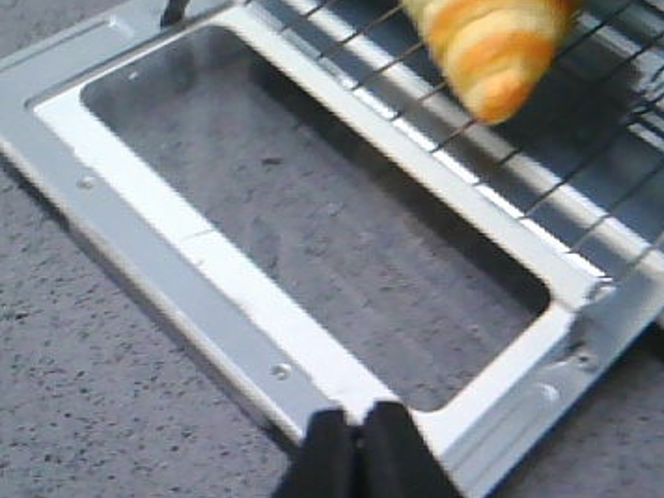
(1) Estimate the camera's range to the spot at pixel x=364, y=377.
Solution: Somewhere near 34.0 centimeters.
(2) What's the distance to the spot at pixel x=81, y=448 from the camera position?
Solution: Estimated at 34.1 centimeters.
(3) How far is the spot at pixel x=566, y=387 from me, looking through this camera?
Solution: 34.4 centimeters or so.
